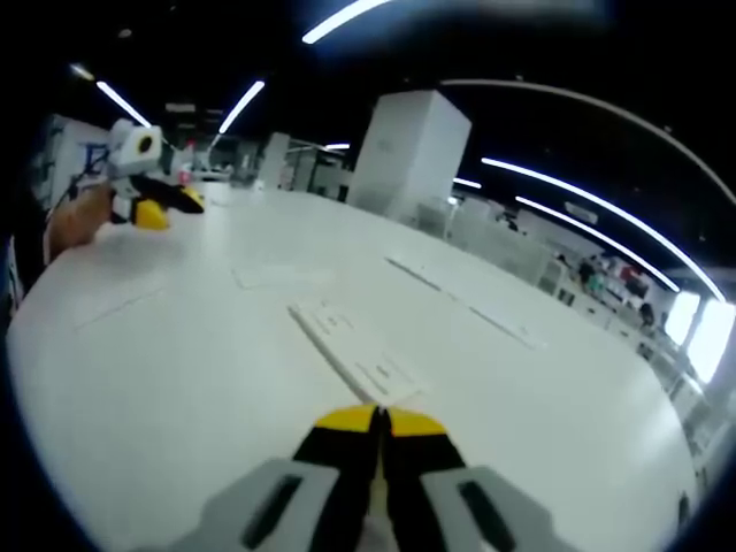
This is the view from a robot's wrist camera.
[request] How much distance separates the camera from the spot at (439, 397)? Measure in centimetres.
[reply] Around 14.6cm.
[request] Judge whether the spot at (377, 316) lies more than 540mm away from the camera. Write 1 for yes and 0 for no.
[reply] 0
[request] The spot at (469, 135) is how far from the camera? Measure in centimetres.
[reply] It's 338.4cm away.
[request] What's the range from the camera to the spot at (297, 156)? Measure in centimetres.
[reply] It's about 488.2cm away.
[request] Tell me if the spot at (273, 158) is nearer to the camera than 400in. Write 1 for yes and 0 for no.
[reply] 1
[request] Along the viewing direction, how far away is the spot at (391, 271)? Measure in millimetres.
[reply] 373mm or so.
